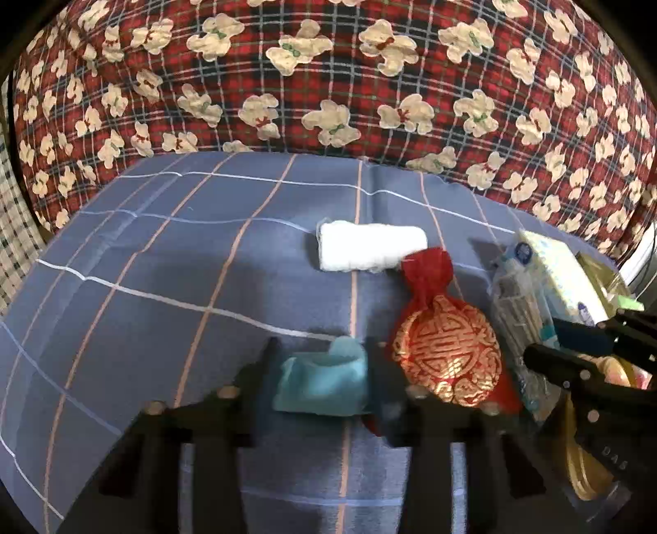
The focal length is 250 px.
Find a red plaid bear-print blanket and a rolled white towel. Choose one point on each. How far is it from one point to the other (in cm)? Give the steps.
Red plaid bear-print blanket: at (329, 82), depth ~ 23.3 cm
Rolled white towel: at (372, 247), depth ~ 16.6 cm
Difference in the image plane ~ 21.7 cm
Depth difference = 23.3 - 16.6 = 6.7 cm
Total distance = sqrt(difference in the image plane**2 + depth difference**2) = sqrt(21.7**2 + 6.7**2) = 22.7 cm
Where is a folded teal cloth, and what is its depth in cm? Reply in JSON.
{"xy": [325, 380], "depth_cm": 10.4}
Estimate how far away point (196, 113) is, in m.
0.273
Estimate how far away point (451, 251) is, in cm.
21.8
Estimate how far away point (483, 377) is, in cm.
10.2
